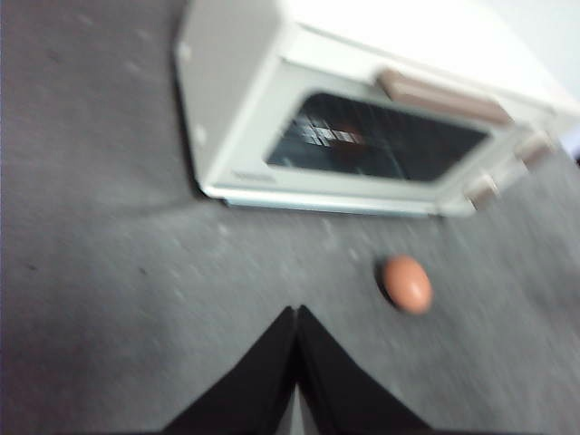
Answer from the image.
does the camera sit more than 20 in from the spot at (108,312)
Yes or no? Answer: No.
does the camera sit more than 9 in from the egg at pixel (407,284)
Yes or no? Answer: Yes.
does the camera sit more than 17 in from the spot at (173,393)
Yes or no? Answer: No.
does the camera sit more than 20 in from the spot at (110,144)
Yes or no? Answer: No.
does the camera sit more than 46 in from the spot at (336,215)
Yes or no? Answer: No.
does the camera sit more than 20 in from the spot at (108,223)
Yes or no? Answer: No.
